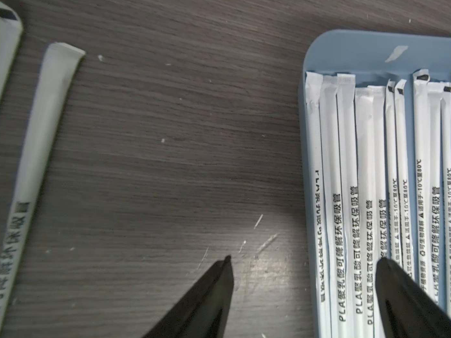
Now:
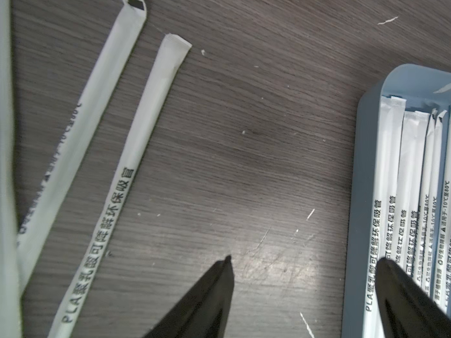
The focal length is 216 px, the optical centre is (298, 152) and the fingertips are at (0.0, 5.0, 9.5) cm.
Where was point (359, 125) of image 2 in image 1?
[301, 111]
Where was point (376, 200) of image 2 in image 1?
[334, 194]
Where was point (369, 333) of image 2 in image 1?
out of view
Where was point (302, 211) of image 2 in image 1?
[247, 219]
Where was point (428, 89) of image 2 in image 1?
[376, 58]
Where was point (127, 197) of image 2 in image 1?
[28, 234]
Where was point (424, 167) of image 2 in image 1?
[387, 147]
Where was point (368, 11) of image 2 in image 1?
out of view
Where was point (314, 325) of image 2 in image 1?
out of view
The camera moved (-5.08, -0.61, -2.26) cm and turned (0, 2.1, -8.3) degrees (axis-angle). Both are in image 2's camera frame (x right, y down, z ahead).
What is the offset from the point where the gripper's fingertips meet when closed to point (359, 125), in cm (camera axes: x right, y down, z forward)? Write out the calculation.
In image 1: (301, 111)
Lens distortion: small
Without the rotation = (301, 111) rotated by (0, -2.1, 8.3) degrees = (299, 111)
Parallax in x = 299 − 359 = -60 px
Pixels from centre = 299 − 298 = 1 px
Depth = (focal length × move right − pixels from centre × move ahead) ÷ parallax = (216 × (-5.08) − 1 × (-2.26)) ÷ (-60) = (-1097.28 − (-2.26)) ÷ (-60) = -1095.02 ÷ (-60) = 18.3 cm
Right of the camera = (x − centre x) × depth ÷ focal length = (359 − 298) × 18.3 ÷ 216 = 5.2 cm
Down from the camera = (y − centre y) × depth ÷ focal length = (125 − 152) × 18.3 ÷ 216 = -2.3 cm
From the fingertips = (right, down, depth) − fingertips = (5.2, -2.3, 18.3) − (0.0, 5.0, 9.5) = (5.2, -7.3, 8.8) cm
Between the fingers? no
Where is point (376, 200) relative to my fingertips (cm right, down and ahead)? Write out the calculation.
In image 1: (334, 194)
Lens distortion: small
Without the rotation = (334, 194) rotated by (0, -2.1, 8.3) degrees = (320, 198)
Parallax in x = 320 − 376 = -56 px
Pixels from centre = 320 − 298 = 22 px
Depth = (focal length × move right − pixels from centre × move ahead) ÷ parallax = (216 × (-5.08) − 22 × (-2.26)) ÷ (-56) = (-1097.28 − (-49.72)) ÷ (-56) = -1047.56 ÷ (-56) = 18.7 cm
Right of the camera ≈ 6.8 cm
Down from the camera ≈ 3.9 cm
From the fingertips = (right, down, depth) − fingertips = (6.8, 3.9, 18.7) − (0.0, 5.0, 9.5) = (6.8, -1.1, 9.2) cm
Between the fingers? no
